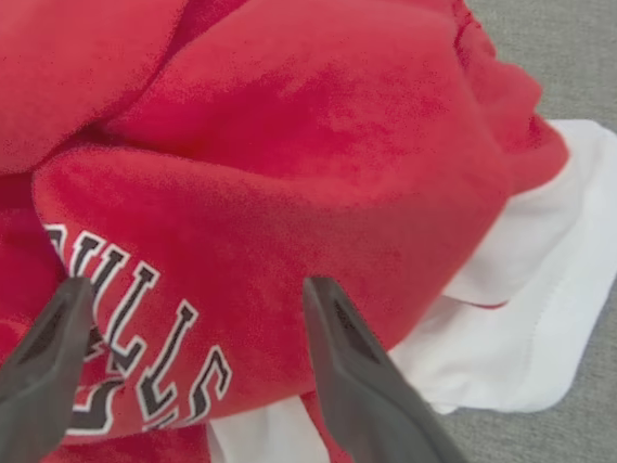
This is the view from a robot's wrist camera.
Input: camera distance: the surface at [603, 10] less than the surface at [452, 339]? True or false?
Output: False.
Input: Estimate the distance from the camera to the surface at [616, 321].
Output: 0.166 m.
Input: I'm wondering how far the surface at [361, 414] is from the surface at [553, 359].
Output: 0.088 m.
